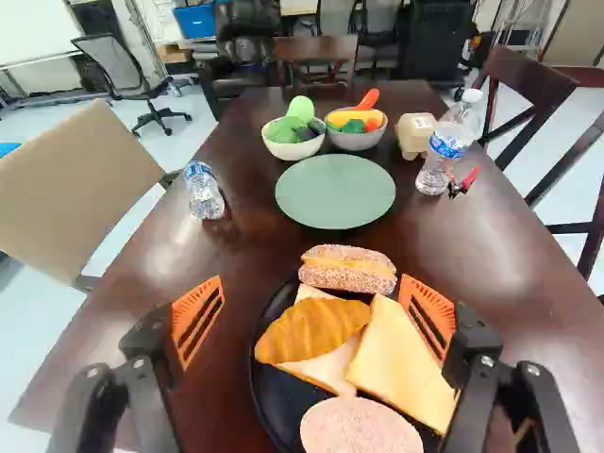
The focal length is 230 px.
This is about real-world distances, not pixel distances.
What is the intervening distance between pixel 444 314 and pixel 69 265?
2.592 feet

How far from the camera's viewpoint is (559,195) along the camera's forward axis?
1472 mm

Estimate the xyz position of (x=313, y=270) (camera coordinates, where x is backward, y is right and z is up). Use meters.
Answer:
(-0.301, 0.004, -0.047)

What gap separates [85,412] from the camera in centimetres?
8.3

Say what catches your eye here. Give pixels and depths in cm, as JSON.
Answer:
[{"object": "black plate", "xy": [284, 407], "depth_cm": 24.3}, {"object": "green plate", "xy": [335, 192], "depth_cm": 48.6}, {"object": "bun", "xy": [348, 269], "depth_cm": 29.2}, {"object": "croissant", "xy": [313, 330], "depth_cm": 24.4}]

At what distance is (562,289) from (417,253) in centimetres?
20.3

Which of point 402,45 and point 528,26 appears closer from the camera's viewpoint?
point 402,45

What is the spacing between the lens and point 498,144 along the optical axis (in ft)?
5.999

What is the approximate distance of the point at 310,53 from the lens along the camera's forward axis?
93.4cm

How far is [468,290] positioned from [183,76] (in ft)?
13.498

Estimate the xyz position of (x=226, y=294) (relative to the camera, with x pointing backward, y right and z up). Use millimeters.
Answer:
(-344, -128, -92)

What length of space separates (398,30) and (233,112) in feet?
9.763

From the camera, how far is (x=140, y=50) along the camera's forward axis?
10.196 ft

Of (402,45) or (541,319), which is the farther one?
(402,45)

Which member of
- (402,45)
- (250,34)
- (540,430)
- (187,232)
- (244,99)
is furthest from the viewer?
(402,45)

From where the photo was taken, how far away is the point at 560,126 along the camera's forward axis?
80.79 inches

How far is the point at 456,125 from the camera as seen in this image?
0.378 m

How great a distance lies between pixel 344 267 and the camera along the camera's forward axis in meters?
0.293
